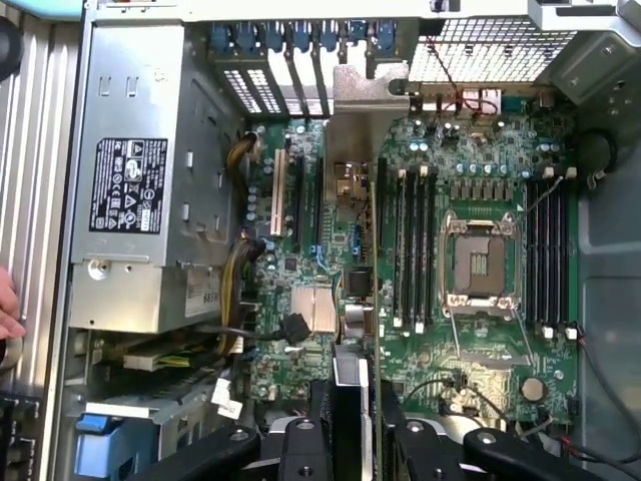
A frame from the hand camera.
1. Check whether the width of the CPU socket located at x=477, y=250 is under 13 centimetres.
Yes
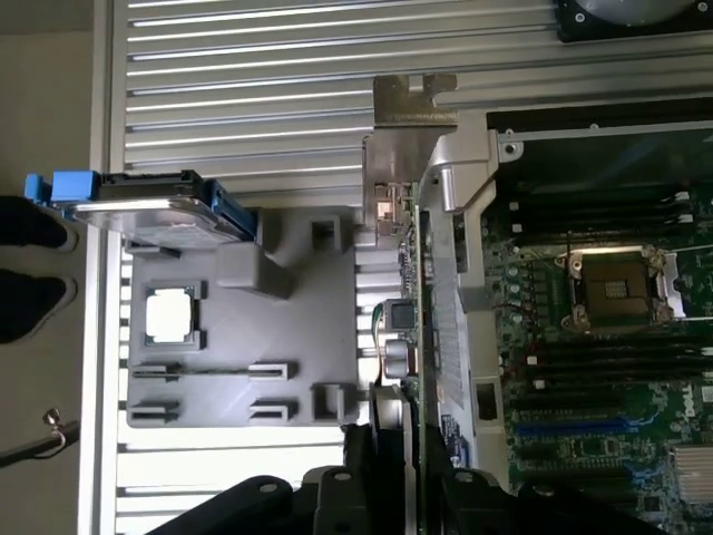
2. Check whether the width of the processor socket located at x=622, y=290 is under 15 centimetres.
Yes
